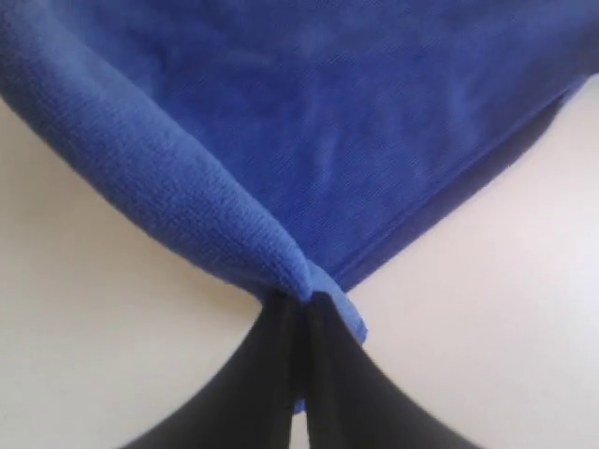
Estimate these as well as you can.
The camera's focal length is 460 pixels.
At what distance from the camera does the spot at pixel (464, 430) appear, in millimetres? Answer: Estimated at 219 mm.
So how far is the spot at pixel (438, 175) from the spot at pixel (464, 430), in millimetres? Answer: Around 121 mm, point to point.
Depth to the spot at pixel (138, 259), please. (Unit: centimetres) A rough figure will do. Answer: About 20 cm from the camera.
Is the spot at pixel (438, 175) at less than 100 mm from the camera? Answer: No
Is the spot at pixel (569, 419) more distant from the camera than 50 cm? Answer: No
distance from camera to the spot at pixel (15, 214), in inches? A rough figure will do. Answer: Maybe 8 in.
